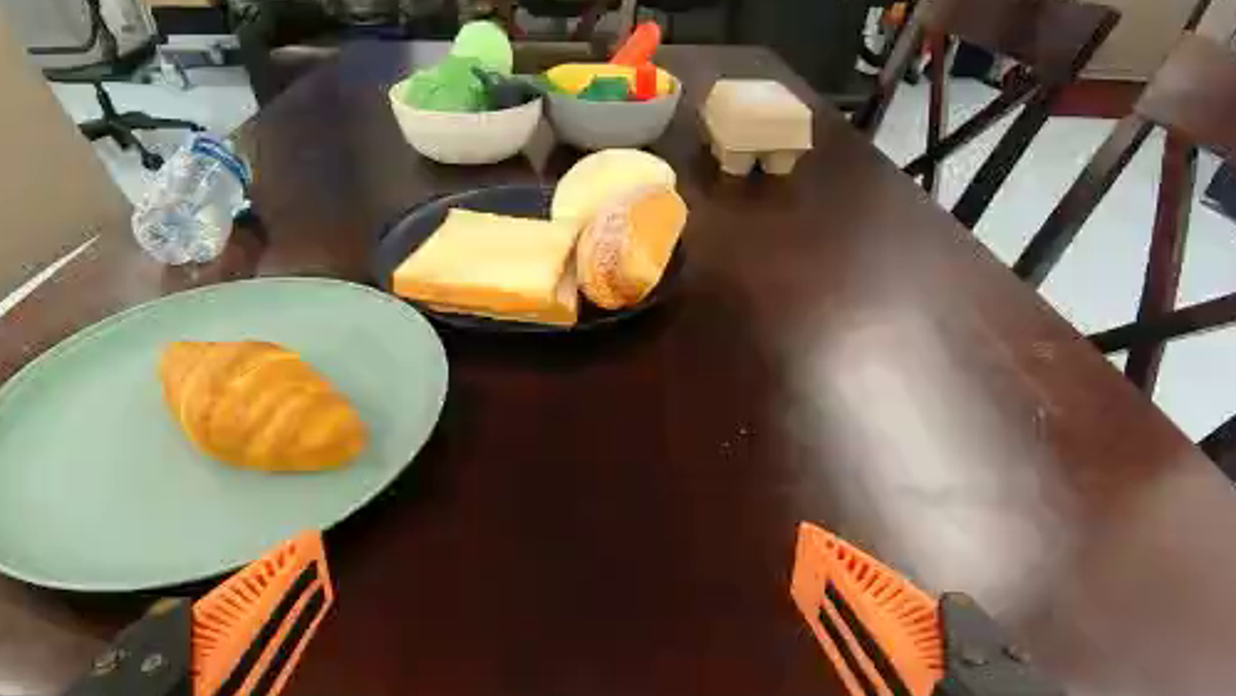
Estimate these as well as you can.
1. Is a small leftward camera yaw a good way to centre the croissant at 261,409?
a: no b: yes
b
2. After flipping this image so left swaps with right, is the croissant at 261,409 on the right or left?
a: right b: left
a
